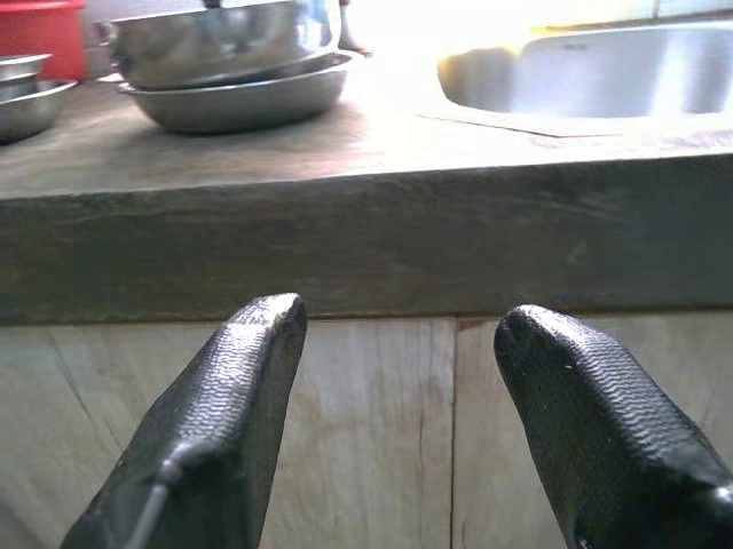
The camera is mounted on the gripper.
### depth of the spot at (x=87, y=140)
approx. 32.1 cm

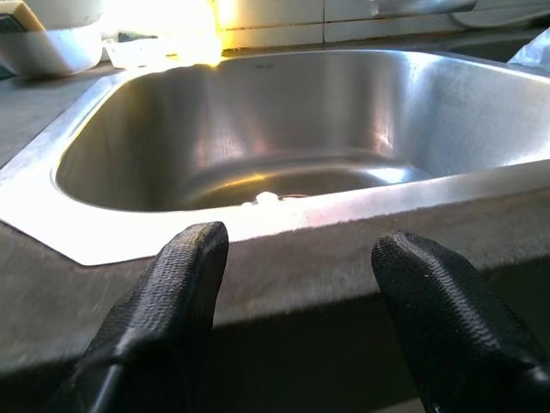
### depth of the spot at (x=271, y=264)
approx. 12.2 cm

